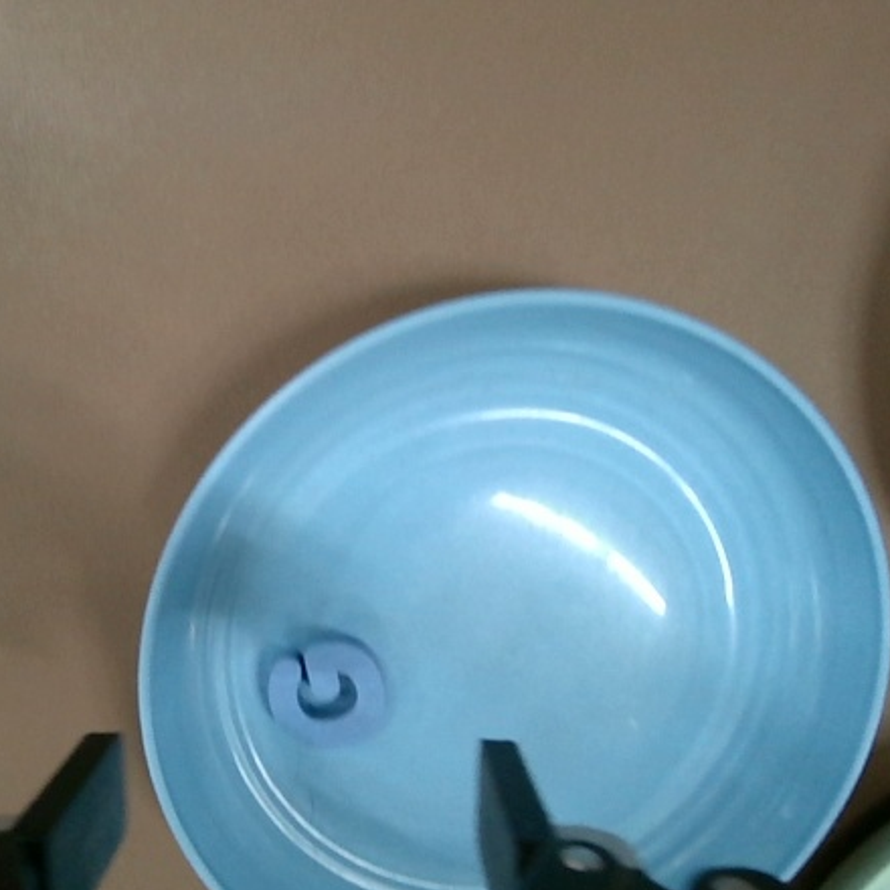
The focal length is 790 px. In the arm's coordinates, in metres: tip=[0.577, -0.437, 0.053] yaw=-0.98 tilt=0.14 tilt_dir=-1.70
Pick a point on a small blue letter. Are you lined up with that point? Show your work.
Small blue letter: at (326, 690)
Spot straight below the gripper: (293, 692)
Error right in the picture: about 0.009 m
Error up in the picture: about 0.000 m
Picture right, in the arm's axes = (cos(yaw), sin(yaw)) = (cos(-0.98), sin(-0.98)) = (0.557, -0.830)
Picture up, in the arm's axes = (-sin(yaw), cos(yaw)) = (0.830, 0.557)
Move = error right * picture right + error up * picture up = 0.009 * (0.557, -0.830) + 0.000 * (0.830, 0.557) = (0.005, -0.007) m
Target = tip + move = (0.577, -0.437) + (0.005, -0.007) = (0.582, -0.444) m
Length of the move = sqrt(0.005^2 + (-0.007)^2) = 0.009 m
Lined up (within 0.02 m)? 0.009 < 0.02, so yes
